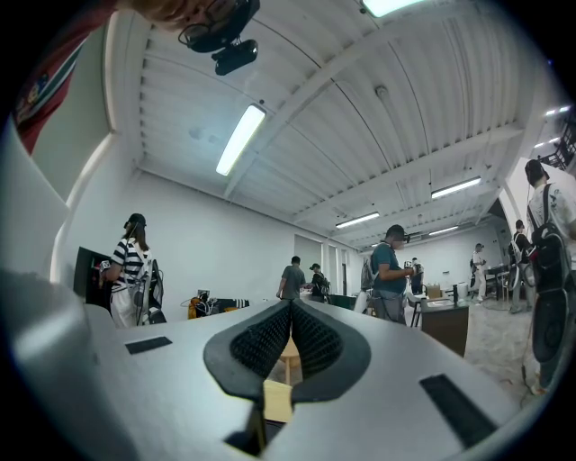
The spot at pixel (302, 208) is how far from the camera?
about 12.4ft

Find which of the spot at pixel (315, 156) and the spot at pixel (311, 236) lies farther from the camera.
the spot at pixel (311, 236)

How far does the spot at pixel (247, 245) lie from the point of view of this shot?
about 10.9ft

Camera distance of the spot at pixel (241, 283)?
about 10.1ft

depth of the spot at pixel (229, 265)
about 9.8ft

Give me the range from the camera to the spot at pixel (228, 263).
about 9.8ft

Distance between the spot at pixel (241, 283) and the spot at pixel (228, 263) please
about 1.9ft

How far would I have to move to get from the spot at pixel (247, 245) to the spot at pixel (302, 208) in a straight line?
about 5.9ft

